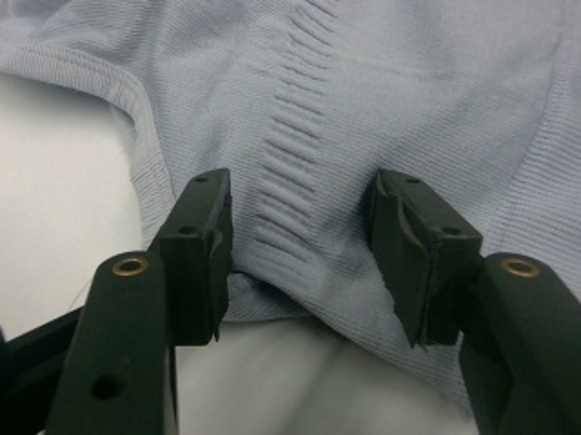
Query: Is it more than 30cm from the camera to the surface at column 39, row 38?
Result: Nope.
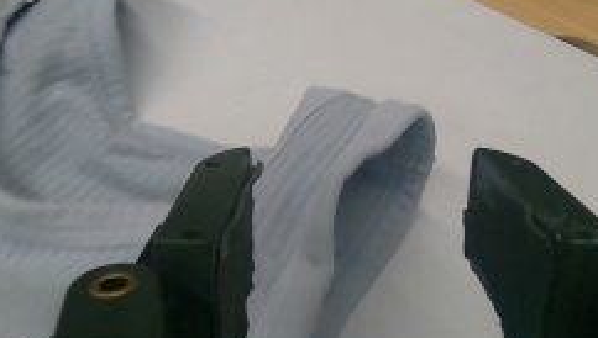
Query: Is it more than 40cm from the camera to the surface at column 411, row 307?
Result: Nope.
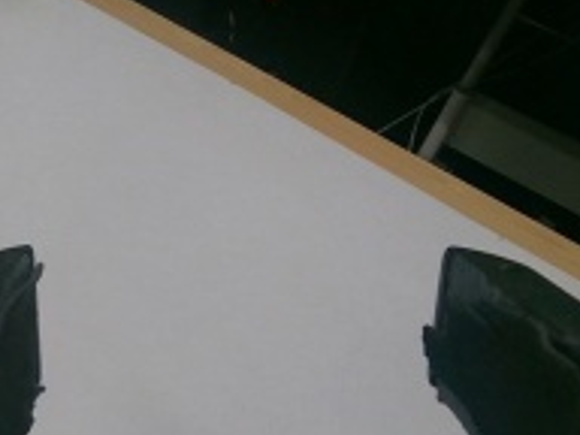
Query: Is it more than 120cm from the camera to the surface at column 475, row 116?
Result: Yep.
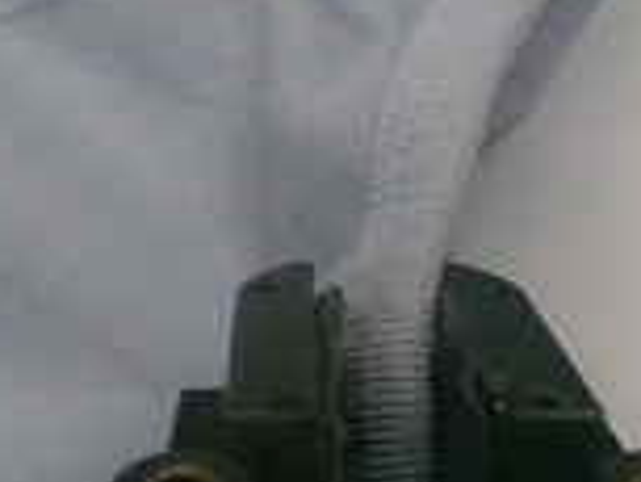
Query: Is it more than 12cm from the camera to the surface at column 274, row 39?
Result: Yep.
